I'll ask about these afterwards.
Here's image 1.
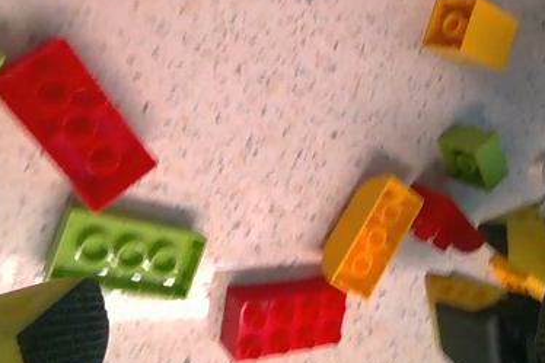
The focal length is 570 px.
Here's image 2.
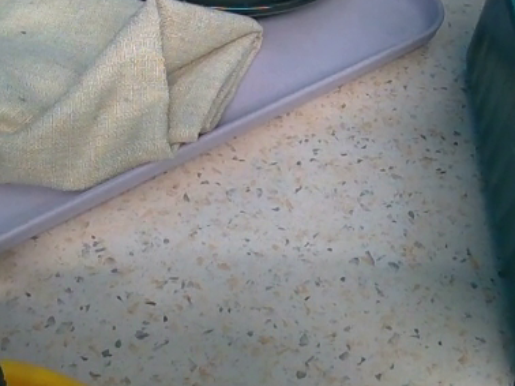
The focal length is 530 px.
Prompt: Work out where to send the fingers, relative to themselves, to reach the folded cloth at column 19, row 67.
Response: left: 3.8 inches; up: 0.8 inches; forward: 5.5 inches

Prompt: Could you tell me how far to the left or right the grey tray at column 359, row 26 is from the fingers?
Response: right: 2.1 inches

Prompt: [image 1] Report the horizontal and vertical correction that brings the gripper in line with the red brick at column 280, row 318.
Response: left: 0.8 inches; down: 6.0 inches

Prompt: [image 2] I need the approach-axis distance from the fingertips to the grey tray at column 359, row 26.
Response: 8.8 inches

